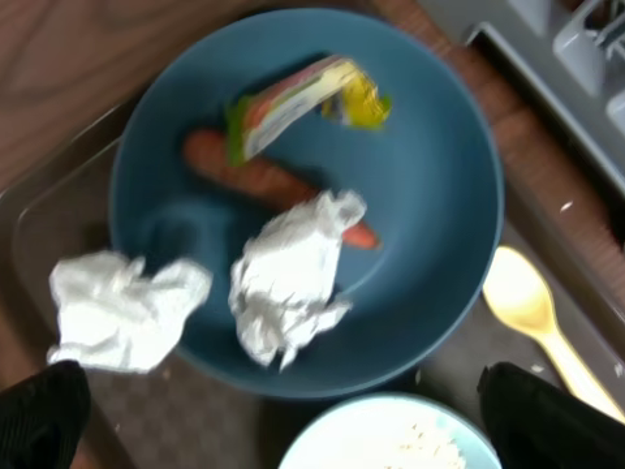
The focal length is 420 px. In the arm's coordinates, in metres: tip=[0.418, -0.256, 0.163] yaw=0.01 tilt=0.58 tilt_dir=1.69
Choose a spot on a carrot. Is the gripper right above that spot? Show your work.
Carrot: pixel (258, 180)
Where the gripper would land: (299, 327)
Offset right in the image ≈ -0.023 m
Offset up in the image ≈ 0.081 m
Image right, in the arm's axes = (cos(yaw), sin(yaw)) = (cos(0.01), sin(0.01)) = (1.000, 0.010)
Image up, in the arm's axes = (-sin(yaw), cos(yaw)) = (-0.010, 1.000)
Move = offset right × image right + offset up × image up = -0.023 × (1.000, 0.010) + 0.081 × (-0.010, 1.000) = (-0.024, 0.081) m
New position = tip + move = (0.418, -0.256) + (-0.024, 0.081) = (0.394, -0.175) m
Distance to move = √((-0.024)² + 0.081²) = 0.084 m
Lined up (within 0.02 m)? 0.084 ≥ 0.02, so no
